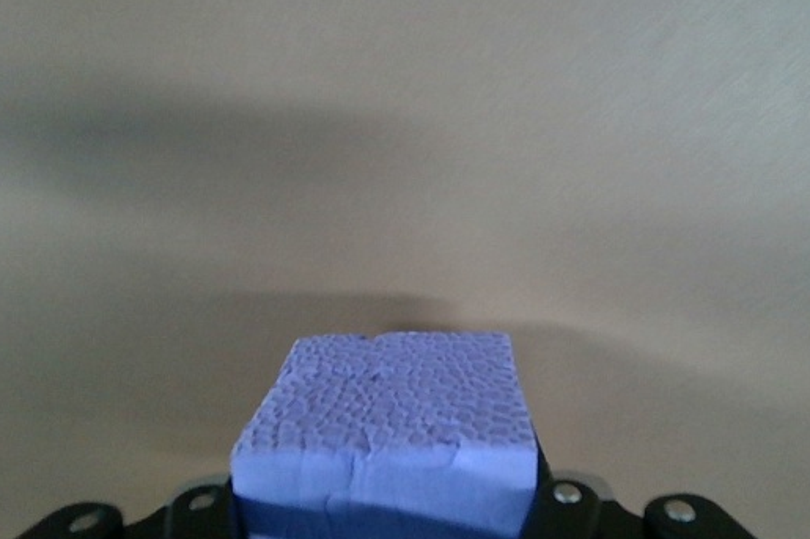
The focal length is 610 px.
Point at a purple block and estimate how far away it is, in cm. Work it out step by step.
Location: (386, 458)
Endpoints: (231, 460), (537, 460)
Size in pixels = 537 - 231 = 306 px
Real size ~ 5.8 cm
Depth = focal length * real size / size in pixels = 610 * 5.8 / 306 = 11.6 cm
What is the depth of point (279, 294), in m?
0.211
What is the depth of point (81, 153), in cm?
20.6
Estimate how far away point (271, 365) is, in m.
0.217
